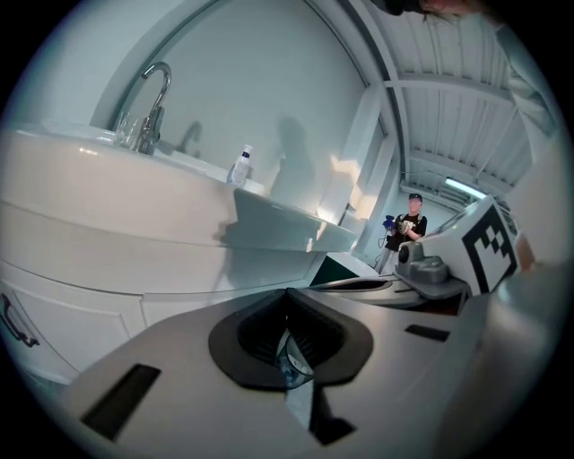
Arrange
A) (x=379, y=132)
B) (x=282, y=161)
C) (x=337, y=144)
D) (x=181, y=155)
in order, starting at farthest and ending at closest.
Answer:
(x=379, y=132), (x=337, y=144), (x=282, y=161), (x=181, y=155)

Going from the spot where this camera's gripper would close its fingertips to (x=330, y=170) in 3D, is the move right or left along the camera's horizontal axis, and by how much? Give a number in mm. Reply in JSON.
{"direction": "right", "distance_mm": 405}

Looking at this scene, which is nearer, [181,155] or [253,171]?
[181,155]

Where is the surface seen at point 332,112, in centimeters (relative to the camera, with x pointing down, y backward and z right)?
(-95.3, -89.1, 38.7)

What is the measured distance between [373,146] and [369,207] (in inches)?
34.71

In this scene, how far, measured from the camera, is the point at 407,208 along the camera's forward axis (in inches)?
107.34

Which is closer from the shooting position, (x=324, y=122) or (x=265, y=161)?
(x=265, y=161)

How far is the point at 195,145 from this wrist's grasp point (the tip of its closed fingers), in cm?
70.5

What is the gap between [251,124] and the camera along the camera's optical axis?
23.77 inches

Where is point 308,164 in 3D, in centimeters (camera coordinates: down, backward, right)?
(-48.0, -97.3, 17.8)

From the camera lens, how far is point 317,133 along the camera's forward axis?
891 millimetres

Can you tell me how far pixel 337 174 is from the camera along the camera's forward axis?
1187 millimetres

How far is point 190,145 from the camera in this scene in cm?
47.7

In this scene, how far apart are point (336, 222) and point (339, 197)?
23.9cm

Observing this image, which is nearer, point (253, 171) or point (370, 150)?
point (253, 171)

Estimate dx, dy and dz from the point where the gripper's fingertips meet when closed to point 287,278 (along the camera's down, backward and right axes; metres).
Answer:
(0.049, -0.150, -0.004)

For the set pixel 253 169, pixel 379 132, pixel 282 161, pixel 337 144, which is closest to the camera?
pixel 253 169

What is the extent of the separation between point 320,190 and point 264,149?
0.65 meters

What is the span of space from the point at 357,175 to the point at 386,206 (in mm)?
1723

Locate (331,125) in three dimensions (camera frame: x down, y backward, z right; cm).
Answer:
(-85.7, -94.4, 38.3)

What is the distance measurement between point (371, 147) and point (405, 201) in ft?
7.54

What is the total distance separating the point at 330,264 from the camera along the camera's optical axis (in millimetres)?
438

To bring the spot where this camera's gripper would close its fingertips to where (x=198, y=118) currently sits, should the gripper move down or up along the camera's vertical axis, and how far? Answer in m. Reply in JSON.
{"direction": "up", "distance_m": 0.539}

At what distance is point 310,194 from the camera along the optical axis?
3.656 feet

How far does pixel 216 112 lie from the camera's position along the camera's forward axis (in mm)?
478

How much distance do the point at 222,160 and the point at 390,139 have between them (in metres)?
2.44

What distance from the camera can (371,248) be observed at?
248.9 cm
